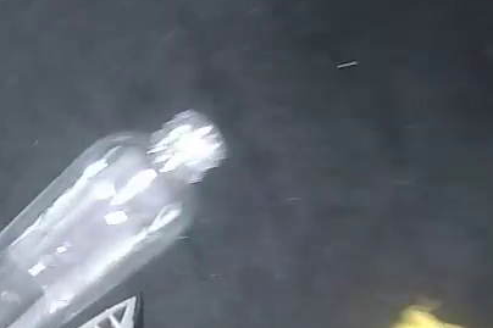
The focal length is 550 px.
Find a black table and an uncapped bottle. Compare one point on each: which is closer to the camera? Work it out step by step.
Black table: at (410, 135), depth ≈ 17.3 cm
Uncapped bottle: at (86, 227), depth ≈ 22.9 cm
Comparison: 17.3 < 22.9
Closer to the camera: black table
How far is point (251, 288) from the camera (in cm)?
21.0
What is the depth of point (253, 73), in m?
0.182
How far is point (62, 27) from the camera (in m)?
0.202
